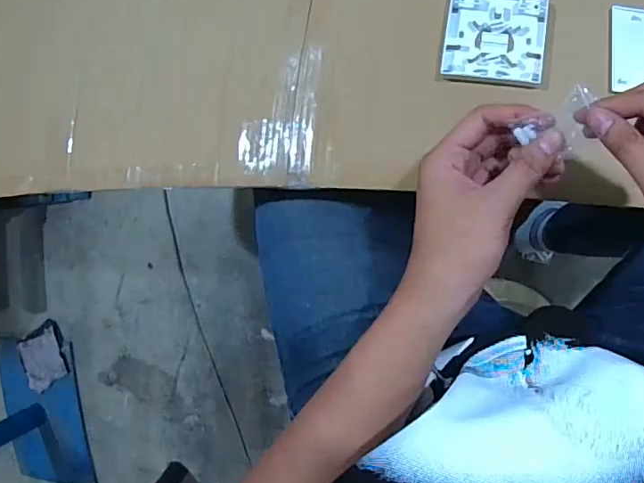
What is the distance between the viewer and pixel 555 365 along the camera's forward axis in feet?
1.062

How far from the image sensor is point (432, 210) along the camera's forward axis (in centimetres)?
34.3

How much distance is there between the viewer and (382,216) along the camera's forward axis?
53.0 centimetres

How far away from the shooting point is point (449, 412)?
1.013 ft

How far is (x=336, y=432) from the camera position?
1.136 feet

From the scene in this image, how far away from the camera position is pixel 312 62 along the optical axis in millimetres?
493

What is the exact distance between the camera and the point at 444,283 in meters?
0.332

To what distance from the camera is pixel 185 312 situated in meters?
1.321

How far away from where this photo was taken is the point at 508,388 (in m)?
0.327
